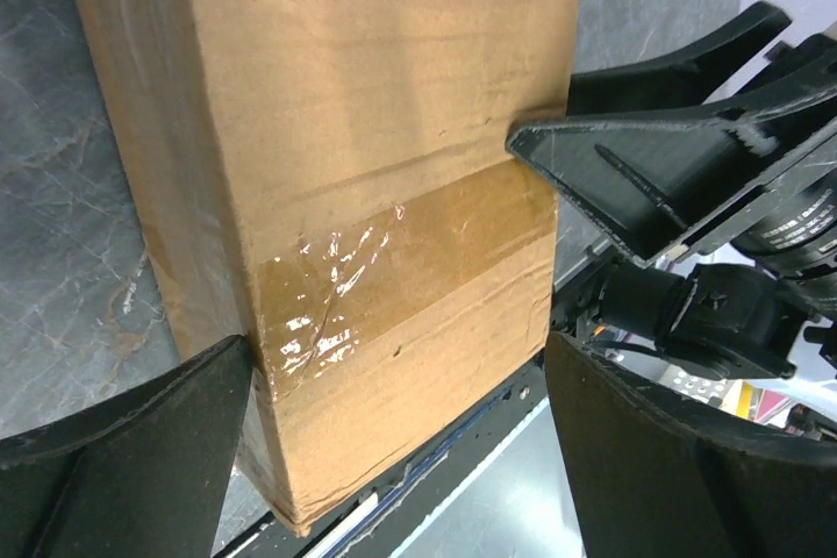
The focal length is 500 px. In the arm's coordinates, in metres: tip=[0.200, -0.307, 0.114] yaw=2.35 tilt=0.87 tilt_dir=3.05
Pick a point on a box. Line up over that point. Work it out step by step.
Box: pixel (369, 174)
Going straight down, the gripper lands at: (354, 320)
Error right in the image ~ 0.008 m
Error up in the image ~ 0.045 m
Image right, in the arm's axes = (cos(yaw), sin(yaw)) = (cos(2.35), sin(2.35)) = (-0.703, 0.711)
Image up, in the arm's axes = (-sin(yaw), cos(yaw)) = (-0.711, -0.703)
Move = error right * image right + error up * image up = 0.008 * (-0.703, 0.711) + 0.045 * (-0.711, -0.703) = (-0.038, -0.026) m
New position = tip + move = (0.200, -0.307) + (-0.038, -0.026) = (0.162, -0.333) m
Distance to move = sqrt((-0.038)**2 + (-0.026)**2) = 0.046 m
Lined up to begin with (within 0.02 m)? 0.046 >= 0.02, so no
